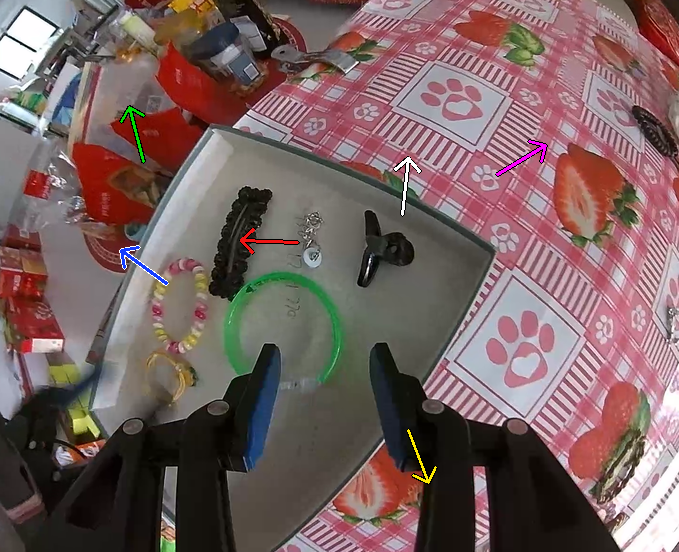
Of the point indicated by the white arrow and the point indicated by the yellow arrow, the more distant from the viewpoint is the point indicated by the white arrow.
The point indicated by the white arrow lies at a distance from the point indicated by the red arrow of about 4.8 inches.
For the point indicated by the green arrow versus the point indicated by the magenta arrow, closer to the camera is the point indicated by the magenta arrow.
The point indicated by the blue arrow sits 20.1 inches from the camera.
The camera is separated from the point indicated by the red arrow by 7.3 inches.
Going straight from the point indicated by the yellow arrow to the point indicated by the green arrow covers 27.2 inches.
